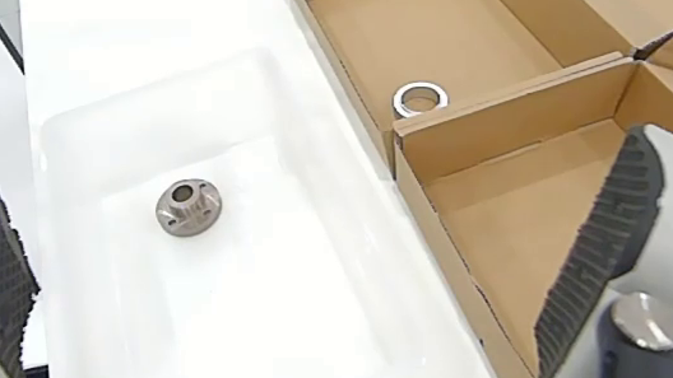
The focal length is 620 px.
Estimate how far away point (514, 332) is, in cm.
42.4
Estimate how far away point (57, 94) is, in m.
0.645
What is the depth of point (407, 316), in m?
0.443
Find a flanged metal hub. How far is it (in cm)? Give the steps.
Location: (189, 209)
Endpoints: (157, 218), (219, 197)
Span in pixels = √((219 − 157)² + (218 − 197)²) = 65 px
Actual span ≈ 5.4 cm
Depth = focal length × actual span / span in pixels = 620 × 5.4 / 65 = 51.5 cm
